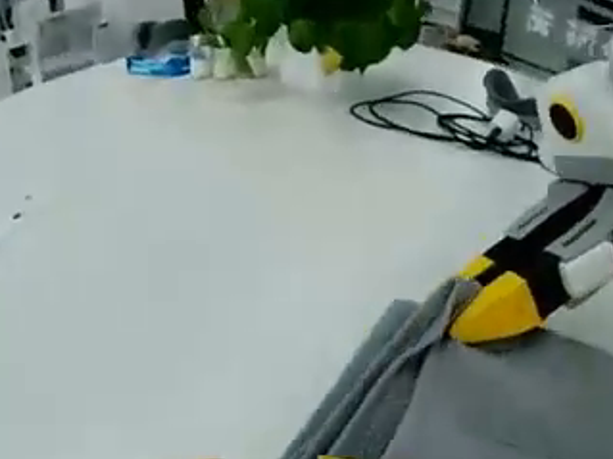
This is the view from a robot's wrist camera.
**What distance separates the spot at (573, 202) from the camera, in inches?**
approximately 8.3in

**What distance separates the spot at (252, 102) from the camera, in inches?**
approximately 24.1in

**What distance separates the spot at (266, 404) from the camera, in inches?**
approximately 7.7in

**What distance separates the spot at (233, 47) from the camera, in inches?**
approximately 23.6in

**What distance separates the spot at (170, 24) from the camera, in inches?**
approximately 28.3in

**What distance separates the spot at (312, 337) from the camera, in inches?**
approximately 9.4in

